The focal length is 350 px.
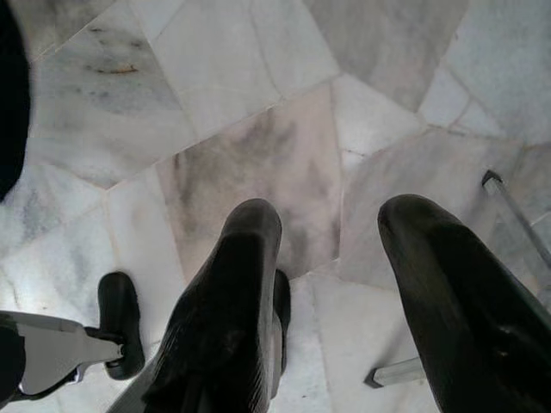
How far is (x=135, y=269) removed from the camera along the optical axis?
624 millimetres

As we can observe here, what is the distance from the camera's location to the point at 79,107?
2.073 feet

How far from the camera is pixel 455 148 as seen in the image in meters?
0.613

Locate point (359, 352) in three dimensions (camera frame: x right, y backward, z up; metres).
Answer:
(0.145, -0.609, -0.267)

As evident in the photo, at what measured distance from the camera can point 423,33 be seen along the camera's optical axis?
619mm

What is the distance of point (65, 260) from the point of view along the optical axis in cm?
62.7

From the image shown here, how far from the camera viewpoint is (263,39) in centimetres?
62.7

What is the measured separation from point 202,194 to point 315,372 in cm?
37.5

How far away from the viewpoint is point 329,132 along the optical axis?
0.618 metres

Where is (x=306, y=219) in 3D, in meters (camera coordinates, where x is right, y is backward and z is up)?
(0.053, -0.616, -0.034)

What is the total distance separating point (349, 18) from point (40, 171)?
62.5 centimetres

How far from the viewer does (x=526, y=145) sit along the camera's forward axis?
610 millimetres

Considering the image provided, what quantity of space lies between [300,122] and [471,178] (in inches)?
12.53

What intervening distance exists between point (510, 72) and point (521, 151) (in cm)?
14.1

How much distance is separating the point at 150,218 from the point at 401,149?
18.35 inches

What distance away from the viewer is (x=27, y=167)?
63.0cm

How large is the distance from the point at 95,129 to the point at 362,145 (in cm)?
48.4

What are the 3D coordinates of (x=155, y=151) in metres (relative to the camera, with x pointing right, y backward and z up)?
(-0.220, -0.627, 0.089)
